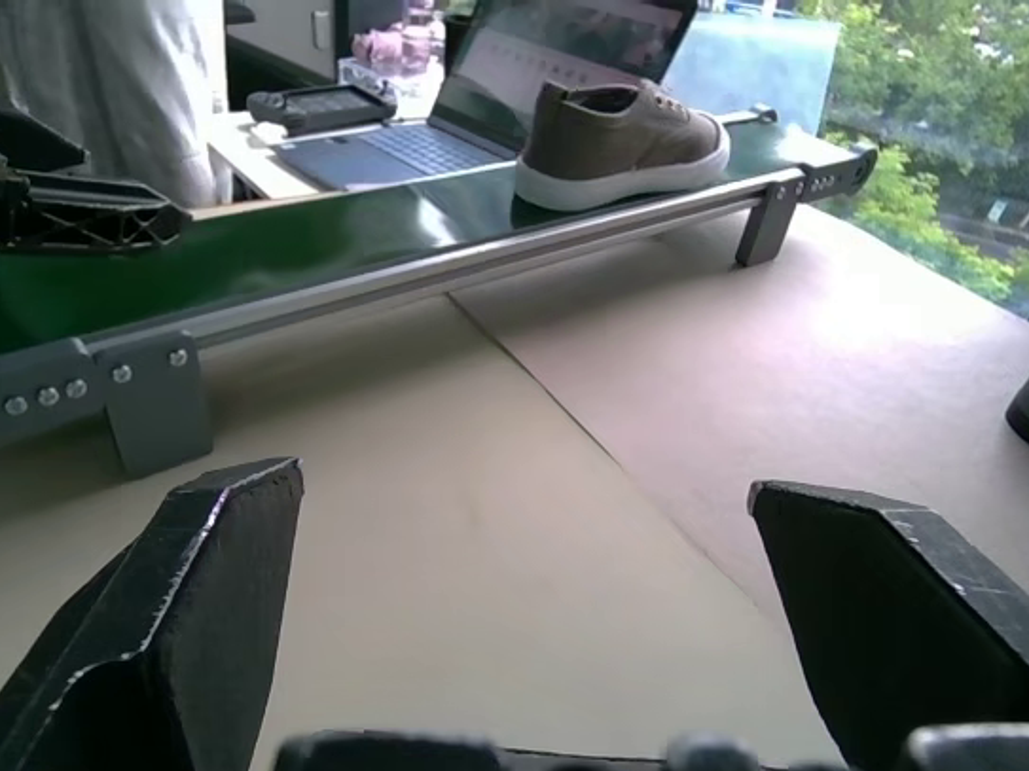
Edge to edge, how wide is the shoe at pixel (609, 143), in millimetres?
69 millimeters

